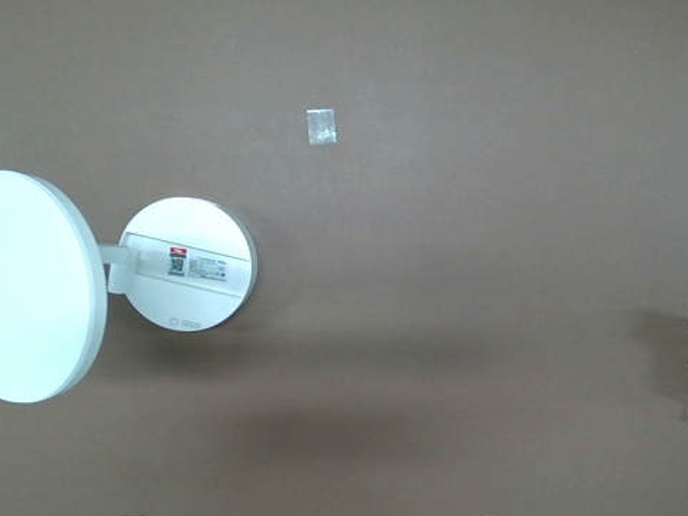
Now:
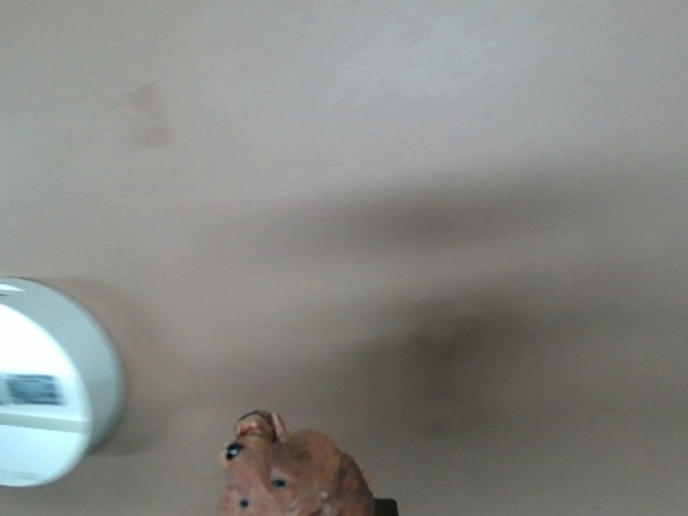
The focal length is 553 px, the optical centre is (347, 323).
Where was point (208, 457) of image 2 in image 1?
[298, 338]
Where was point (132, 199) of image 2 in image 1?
[302, 168]
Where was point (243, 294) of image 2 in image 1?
[352, 236]
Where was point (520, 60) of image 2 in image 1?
[522, 144]
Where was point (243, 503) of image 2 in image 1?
moved
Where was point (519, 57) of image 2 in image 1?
[521, 143]
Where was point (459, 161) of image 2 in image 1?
[485, 186]
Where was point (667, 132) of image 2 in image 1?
[581, 193]
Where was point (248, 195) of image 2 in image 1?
[370, 180]
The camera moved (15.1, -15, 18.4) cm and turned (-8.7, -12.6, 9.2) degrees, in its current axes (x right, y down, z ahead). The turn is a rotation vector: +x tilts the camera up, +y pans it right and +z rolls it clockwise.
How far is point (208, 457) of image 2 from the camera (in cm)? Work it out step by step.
Match in image 1: (298, 338)
Lens distortion: small
Without the rotation = (298, 338) rotated by (8.7, 12.6, -9.2) degrees = (416, 251)
Shift in x = 416 - 208 = 208 px
Pixels from centre = 416 - 347 = 69 px
Depth = (focal length · move right - pixels from centre · move ahead) / shift = (553 · 15.1 - 69 · 18.4) / 208 = (8350.3 - 1269.6) / 208 = 7080.7 / 208 = 34.0 cm
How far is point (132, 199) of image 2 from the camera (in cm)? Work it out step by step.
Match in image 1: (302, 168)
Lens distortion: small
Without the rotation = (302, 168) rotated by (8.7, 12.6, -9.2) degrees = (392, 72)
Shift in x = 392 - 132 = 260 px
Pixels from centre = 392 - 347 = 45 px
Depth = (focal length · move right - pixels from centre · move ahead) / shift = (553 · 15.1 - 45 · 18.4) / 260 = (8350.3 - 828) / 260 = 7522.3 / 260 = 28.9 cm
